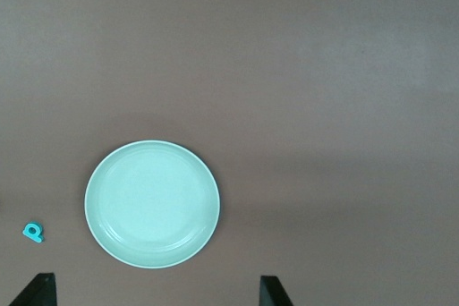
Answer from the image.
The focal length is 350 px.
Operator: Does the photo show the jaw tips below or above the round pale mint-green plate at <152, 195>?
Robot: below
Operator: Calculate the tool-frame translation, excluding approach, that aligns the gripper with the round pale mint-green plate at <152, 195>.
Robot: 3.3 cm left; 4.1 cm down
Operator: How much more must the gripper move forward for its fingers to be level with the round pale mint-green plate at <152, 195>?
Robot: 36.2 cm
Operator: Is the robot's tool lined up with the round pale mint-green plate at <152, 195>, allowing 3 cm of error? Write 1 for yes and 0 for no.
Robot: 0
